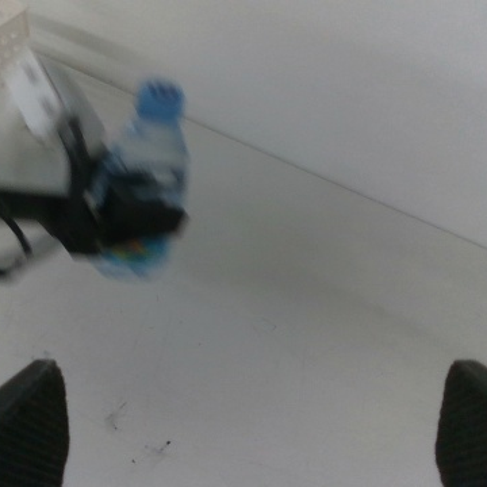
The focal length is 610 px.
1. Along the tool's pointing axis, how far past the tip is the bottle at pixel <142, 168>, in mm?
306 millimeters along the approach axis.
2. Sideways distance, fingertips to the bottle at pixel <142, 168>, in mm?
Looks like 60 millimeters left.
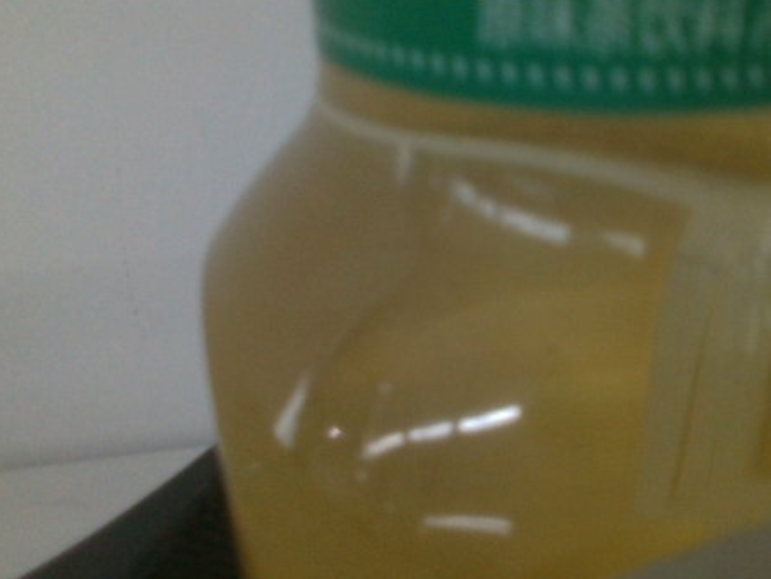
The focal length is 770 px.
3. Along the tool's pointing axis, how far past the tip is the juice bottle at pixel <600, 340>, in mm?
130 millimeters along the approach axis.
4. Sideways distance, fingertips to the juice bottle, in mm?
Looks like 30 millimeters right.
